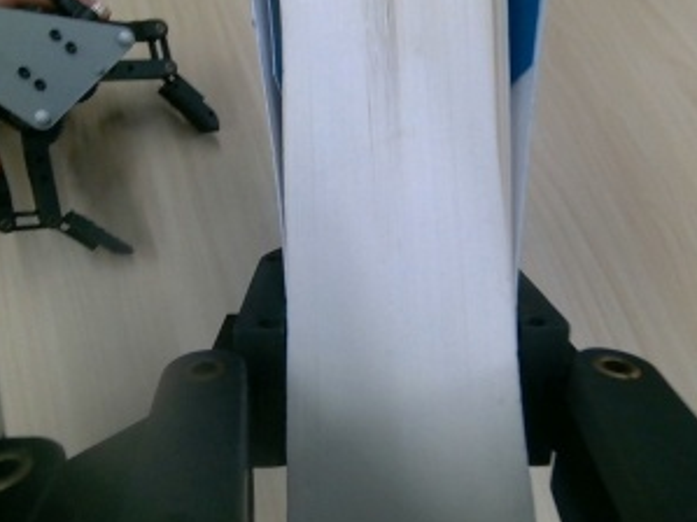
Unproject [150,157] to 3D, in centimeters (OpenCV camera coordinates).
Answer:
(-13.3, -7.0, 33.7)

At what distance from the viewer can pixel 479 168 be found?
7.7 centimetres

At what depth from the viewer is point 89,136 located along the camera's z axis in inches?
13.37

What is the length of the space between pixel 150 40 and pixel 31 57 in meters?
0.100

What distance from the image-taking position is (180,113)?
1.078ft

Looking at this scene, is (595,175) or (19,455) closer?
(19,455)

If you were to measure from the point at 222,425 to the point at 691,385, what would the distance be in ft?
1.085

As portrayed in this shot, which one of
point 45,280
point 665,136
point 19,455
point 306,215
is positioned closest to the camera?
point 19,455

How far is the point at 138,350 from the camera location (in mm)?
304

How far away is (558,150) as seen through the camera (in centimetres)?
34.2

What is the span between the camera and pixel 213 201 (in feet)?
1.081

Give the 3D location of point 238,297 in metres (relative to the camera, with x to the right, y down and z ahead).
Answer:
(-0.068, 0.022, 0.313)

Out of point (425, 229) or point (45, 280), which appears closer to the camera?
point (425, 229)

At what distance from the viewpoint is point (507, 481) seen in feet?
0.233

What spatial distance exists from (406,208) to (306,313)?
0.072 ft

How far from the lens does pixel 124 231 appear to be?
0.323 metres

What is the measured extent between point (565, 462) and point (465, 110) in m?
0.053

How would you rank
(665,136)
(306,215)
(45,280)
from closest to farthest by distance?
1. (306,215)
2. (45,280)
3. (665,136)

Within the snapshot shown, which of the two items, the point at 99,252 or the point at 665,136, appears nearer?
the point at 99,252

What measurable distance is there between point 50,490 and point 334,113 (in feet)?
0.203

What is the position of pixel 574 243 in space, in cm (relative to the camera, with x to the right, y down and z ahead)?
(14.4, -1.1, 32.6)

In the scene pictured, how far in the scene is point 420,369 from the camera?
0.074 metres
